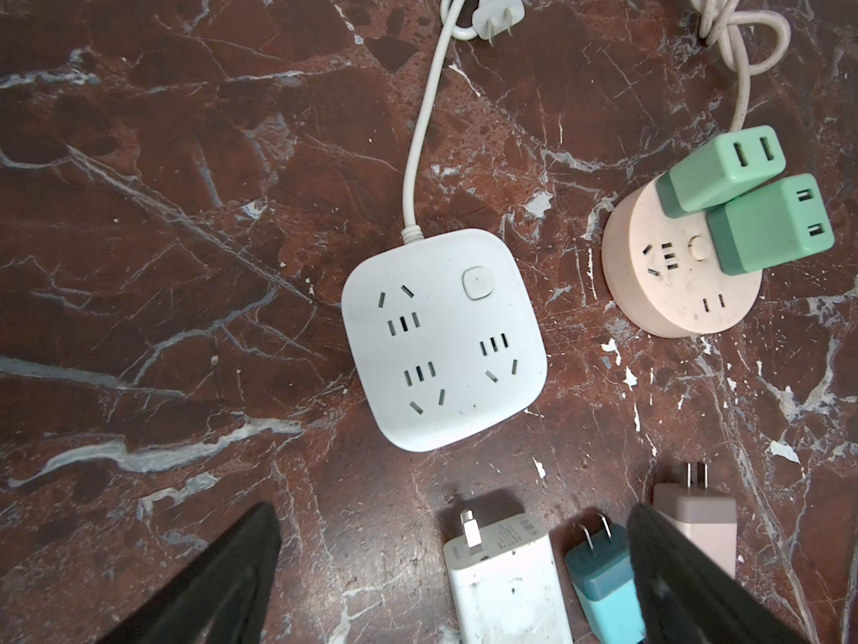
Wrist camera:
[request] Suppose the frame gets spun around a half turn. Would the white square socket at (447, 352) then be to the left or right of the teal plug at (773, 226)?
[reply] Right
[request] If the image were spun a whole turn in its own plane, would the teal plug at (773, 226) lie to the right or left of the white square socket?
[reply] Right
